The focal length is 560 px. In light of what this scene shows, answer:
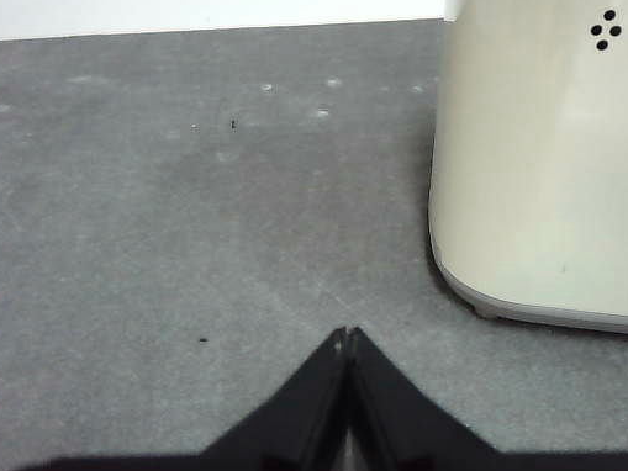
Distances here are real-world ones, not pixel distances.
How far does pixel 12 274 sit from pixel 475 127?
265mm

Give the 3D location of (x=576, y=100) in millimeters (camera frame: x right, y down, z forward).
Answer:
(90, -46, 188)

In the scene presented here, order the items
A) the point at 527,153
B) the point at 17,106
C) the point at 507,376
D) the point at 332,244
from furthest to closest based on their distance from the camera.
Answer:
the point at 17,106, the point at 332,244, the point at 507,376, the point at 527,153

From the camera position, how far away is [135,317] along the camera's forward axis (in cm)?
29.1

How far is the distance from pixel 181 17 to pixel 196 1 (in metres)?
0.027

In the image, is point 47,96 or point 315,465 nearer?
point 315,465

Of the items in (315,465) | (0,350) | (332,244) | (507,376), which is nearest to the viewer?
(315,465)

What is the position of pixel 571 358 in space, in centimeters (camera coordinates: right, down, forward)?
(11.7, 5.6, 25.0)

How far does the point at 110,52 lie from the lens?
64.0 centimetres

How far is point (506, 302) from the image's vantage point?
250 mm

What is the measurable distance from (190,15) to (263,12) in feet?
0.285

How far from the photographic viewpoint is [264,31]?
0.672 metres

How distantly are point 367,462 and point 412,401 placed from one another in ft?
0.051

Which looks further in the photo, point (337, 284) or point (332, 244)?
point (332, 244)

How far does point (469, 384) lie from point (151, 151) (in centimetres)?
30.5

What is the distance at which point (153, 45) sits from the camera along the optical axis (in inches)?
25.71

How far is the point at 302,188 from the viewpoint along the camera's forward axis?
15.12 inches

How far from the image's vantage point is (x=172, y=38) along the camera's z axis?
0.667 meters

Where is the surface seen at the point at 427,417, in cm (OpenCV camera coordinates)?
(1.8, 2.9, 8.7)

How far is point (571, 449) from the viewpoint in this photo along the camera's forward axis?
8.44 inches

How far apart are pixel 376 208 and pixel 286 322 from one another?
4.39 inches

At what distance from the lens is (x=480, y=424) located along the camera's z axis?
0.742 ft

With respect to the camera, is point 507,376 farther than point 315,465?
Yes
